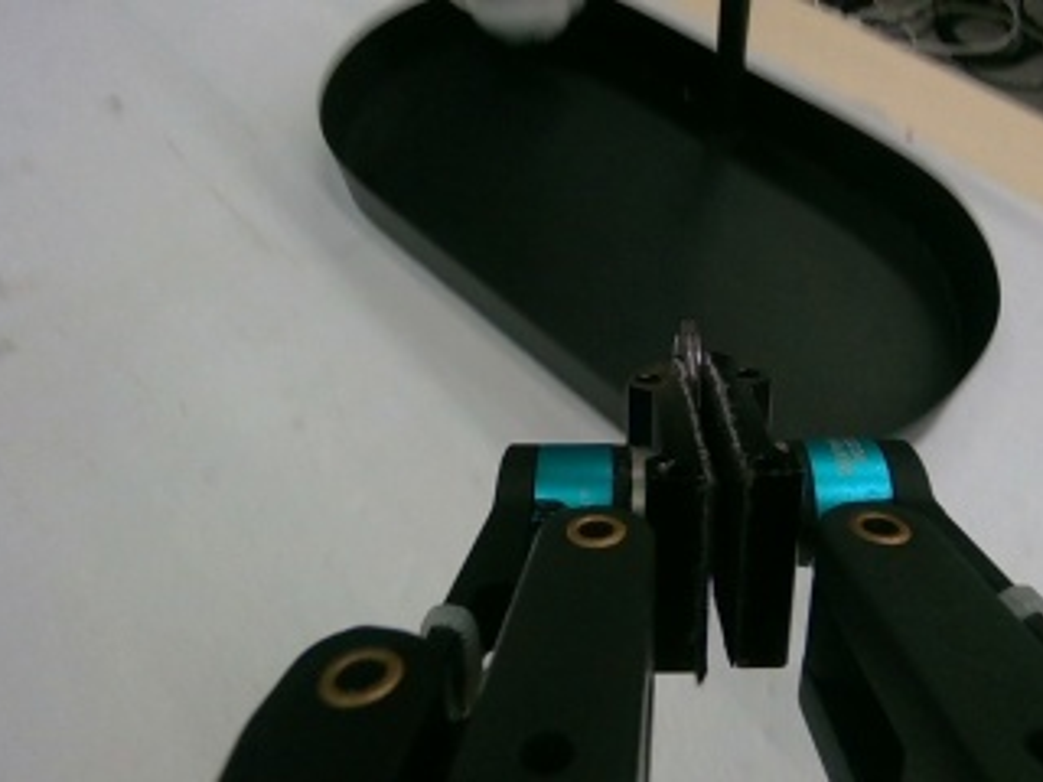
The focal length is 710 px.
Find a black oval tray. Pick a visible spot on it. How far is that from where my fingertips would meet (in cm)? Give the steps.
Where the fingertips would meet: at (674, 431), depth ≈ 11.2 cm
Black oval tray: at (617, 213), depth ≈ 30.2 cm
Ahead = object depth - fingertip depth = 30.2 - 11.2 = 19.0 cm
Right of the fingertips ≈ -0.9 cm
Down from the fingertips ≈ -8.2 cm
Distance = sqrt(ahead^2 + right^2 + down^2) = sqrt(19.0^2 + (-0.9)^2 + (-8.2)^2) = 20.7 cm
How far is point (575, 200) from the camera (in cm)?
30.6
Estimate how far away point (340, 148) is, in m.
0.31
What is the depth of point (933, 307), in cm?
27.4
